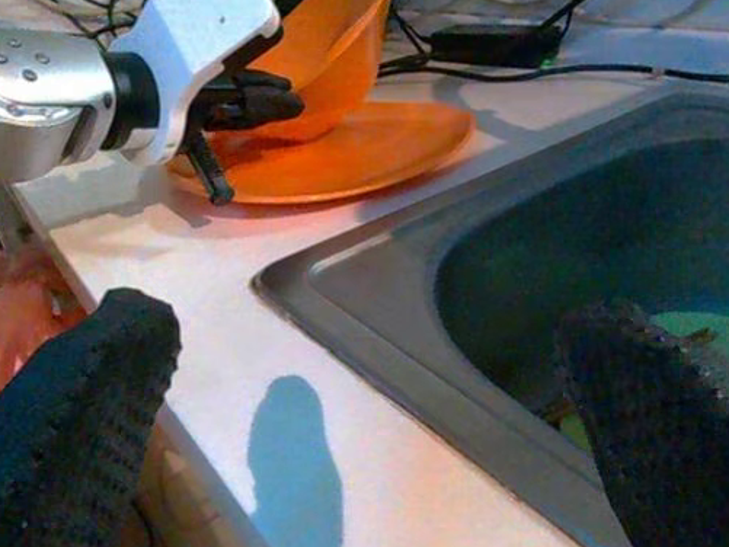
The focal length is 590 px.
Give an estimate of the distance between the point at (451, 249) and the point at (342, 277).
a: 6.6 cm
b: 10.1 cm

a: 6.6 cm

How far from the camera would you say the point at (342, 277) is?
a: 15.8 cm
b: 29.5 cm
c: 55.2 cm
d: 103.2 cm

b: 29.5 cm

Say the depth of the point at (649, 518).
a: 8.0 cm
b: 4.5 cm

a: 8.0 cm

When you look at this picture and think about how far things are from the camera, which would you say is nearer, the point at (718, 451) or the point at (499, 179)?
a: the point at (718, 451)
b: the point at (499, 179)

a: the point at (718, 451)

